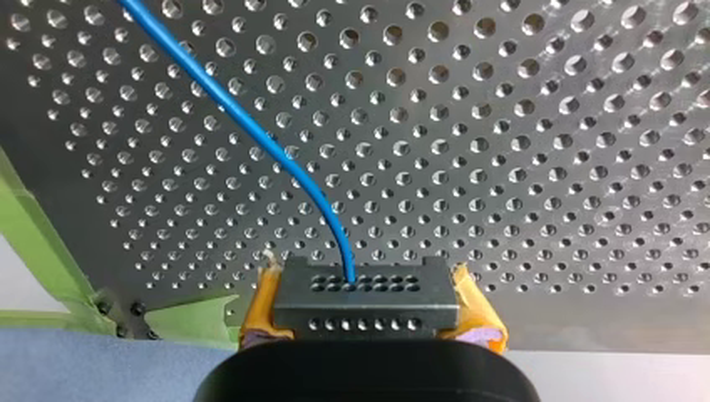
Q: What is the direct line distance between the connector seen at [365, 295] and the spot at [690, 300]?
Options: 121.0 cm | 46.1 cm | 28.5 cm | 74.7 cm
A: 28.5 cm
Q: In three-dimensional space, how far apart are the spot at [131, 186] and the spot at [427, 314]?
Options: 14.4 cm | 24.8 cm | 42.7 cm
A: 24.8 cm
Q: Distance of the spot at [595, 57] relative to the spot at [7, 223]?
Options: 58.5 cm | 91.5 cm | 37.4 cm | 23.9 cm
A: 37.4 cm
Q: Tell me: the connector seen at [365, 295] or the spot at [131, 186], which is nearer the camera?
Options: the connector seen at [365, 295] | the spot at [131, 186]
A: the connector seen at [365, 295]
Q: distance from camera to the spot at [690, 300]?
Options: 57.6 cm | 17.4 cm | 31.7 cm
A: 31.7 cm
